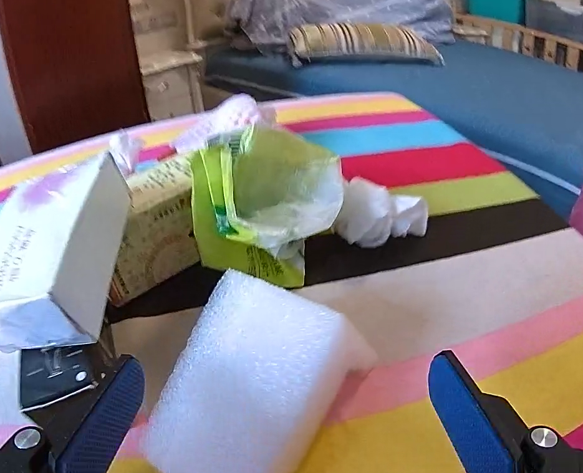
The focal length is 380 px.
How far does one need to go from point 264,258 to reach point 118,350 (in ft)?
0.30

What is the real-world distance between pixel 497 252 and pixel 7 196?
1.583ft

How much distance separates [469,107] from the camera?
2.775 feet

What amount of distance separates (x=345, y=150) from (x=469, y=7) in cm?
338.4

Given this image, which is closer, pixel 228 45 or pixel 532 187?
pixel 532 187

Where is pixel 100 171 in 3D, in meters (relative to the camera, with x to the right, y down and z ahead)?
(-0.087, -0.031, 0.159)

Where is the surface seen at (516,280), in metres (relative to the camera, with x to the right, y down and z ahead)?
(0.136, 0.025, 0.204)

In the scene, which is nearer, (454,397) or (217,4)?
(454,397)

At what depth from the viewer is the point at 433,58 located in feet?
4.05

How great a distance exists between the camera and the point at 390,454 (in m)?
0.13

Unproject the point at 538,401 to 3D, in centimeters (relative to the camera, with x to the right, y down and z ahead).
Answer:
(11.4, 7.4, 13.9)

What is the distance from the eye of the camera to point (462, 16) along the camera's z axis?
2.75m

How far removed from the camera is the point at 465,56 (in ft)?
4.74

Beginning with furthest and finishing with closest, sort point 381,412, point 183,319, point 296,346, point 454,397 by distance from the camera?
point 183,319
point 381,412
point 296,346
point 454,397

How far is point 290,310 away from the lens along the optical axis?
133mm

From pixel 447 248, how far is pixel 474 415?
0.17 m

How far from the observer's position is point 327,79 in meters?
1.15

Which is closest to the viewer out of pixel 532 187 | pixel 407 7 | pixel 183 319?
pixel 183 319

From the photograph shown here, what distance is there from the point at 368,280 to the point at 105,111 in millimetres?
699

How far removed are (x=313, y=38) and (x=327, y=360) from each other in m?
1.33

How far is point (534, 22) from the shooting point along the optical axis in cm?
225.7

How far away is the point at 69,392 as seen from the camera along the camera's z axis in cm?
11.8
